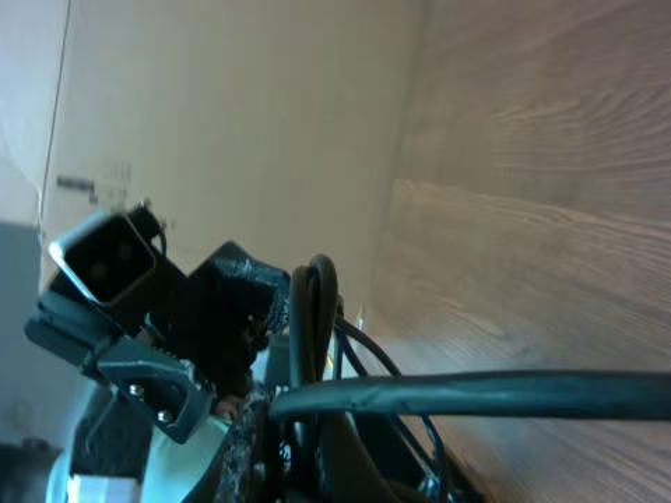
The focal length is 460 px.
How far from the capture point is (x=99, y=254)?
243mm

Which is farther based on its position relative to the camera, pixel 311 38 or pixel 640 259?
pixel 311 38

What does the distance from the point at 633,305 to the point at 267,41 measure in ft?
2.460

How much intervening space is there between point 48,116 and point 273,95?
41.5cm

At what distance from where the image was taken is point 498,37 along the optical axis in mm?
684

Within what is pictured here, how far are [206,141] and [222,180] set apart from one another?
8.2 cm

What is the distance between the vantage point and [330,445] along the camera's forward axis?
0.070 m

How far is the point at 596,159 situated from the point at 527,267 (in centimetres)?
14.2

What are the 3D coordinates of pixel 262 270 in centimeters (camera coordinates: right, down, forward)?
(-4.0, 1.0, 24.2)

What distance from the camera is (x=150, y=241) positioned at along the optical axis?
0.861 feet

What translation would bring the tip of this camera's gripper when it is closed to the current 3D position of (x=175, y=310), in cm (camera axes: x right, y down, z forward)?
(-8.9, 0.1, 16.8)

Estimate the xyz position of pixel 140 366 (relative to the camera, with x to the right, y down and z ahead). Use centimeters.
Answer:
(-9.5, 5.6, 21.5)

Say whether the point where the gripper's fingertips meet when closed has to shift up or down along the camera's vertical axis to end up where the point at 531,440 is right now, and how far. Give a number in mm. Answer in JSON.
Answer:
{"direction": "down", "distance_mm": 173}

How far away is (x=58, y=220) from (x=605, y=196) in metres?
0.870

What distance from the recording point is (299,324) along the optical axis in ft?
0.304

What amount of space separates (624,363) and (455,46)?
1.977 ft

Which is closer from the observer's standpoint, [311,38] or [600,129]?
[600,129]

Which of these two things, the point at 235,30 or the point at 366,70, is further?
the point at 366,70

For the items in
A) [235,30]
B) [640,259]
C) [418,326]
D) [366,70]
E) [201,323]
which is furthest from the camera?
[366,70]

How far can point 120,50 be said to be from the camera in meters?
0.799

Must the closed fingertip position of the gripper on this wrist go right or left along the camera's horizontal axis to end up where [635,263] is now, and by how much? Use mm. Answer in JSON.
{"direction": "right", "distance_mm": 277}

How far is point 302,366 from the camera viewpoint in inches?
3.37

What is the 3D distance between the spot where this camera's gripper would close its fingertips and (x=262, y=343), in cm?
19.7

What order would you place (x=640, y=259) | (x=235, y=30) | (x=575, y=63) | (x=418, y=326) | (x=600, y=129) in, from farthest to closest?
1. (x=235, y=30)
2. (x=418, y=326)
3. (x=575, y=63)
4. (x=600, y=129)
5. (x=640, y=259)

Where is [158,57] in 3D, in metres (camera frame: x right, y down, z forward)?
(-0.329, -0.360, 0.818)

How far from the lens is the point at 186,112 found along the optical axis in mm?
849

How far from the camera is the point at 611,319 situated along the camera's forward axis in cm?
44.0
